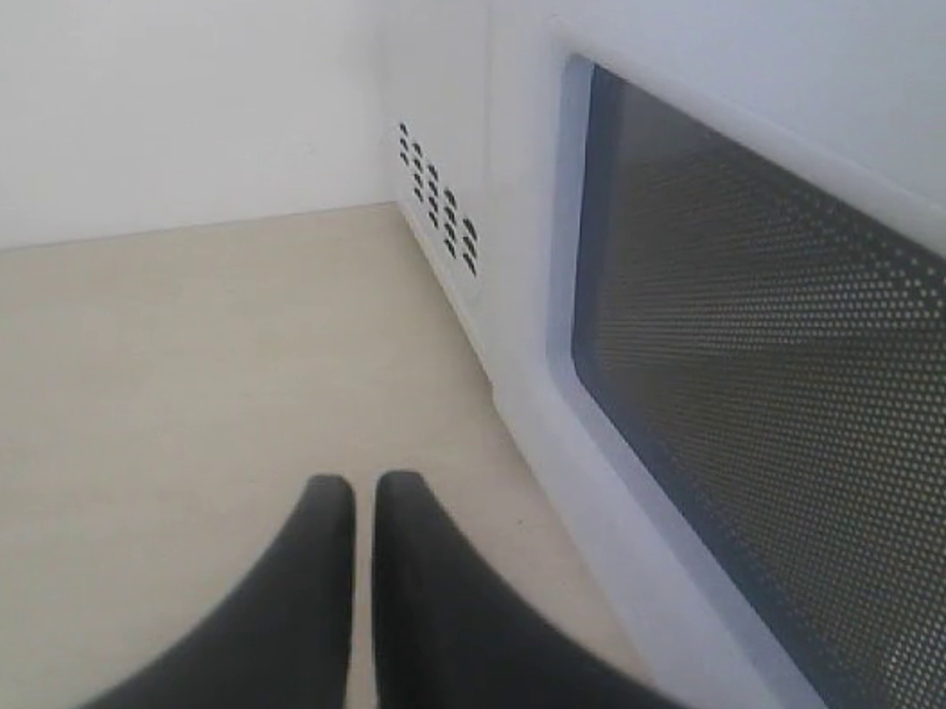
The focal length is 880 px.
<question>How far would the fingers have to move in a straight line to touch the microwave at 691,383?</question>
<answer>0.183 meters</answer>
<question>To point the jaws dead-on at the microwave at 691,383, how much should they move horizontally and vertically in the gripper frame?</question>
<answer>right: 0.098 meters, then down: 0.038 meters</answer>
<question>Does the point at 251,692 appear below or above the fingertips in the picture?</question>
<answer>below</answer>
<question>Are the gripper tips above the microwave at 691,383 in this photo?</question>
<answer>no</answer>
